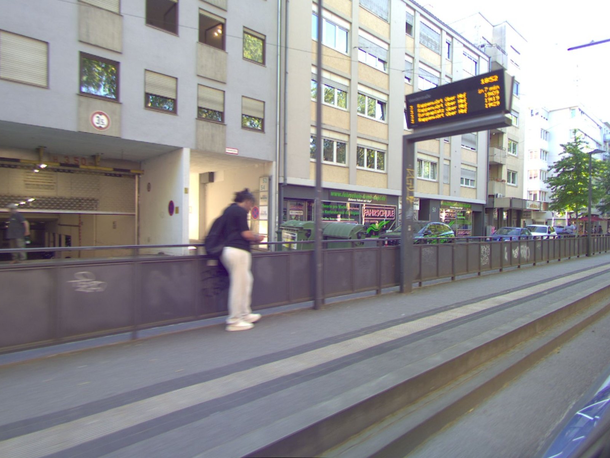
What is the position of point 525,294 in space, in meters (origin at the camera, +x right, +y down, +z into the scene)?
(3.75, 1.06, 6.68)

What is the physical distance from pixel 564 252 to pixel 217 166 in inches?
592

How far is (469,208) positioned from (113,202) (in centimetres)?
2576

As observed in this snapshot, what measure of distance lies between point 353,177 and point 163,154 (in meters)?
9.72

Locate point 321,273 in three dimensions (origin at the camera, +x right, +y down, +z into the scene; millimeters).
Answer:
(237, 641, 5668)

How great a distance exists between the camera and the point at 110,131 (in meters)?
11.9

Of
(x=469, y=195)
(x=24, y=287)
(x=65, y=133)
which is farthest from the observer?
(x=469, y=195)

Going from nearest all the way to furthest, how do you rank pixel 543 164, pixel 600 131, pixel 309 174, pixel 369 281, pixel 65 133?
1. pixel 369 281
2. pixel 65 133
3. pixel 309 174
4. pixel 543 164
5. pixel 600 131

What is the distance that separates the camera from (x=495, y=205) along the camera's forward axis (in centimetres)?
3276

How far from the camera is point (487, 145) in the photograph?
103 ft

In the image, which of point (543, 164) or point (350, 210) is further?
point (543, 164)

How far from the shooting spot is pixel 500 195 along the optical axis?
31950 mm

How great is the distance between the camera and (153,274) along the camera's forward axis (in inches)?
157

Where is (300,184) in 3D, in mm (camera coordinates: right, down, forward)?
(-202, -1996, 17740)

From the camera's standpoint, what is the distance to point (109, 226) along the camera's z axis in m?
20.6

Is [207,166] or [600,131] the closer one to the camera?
[207,166]

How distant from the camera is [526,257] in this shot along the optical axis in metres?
12.0

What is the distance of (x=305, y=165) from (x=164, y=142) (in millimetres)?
6735

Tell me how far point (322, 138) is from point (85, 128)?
9.37 meters

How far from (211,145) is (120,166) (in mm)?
5002

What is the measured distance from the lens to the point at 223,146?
14.7m

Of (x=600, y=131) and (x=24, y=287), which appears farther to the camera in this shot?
(x=600, y=131)

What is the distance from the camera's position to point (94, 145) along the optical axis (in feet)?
44.5
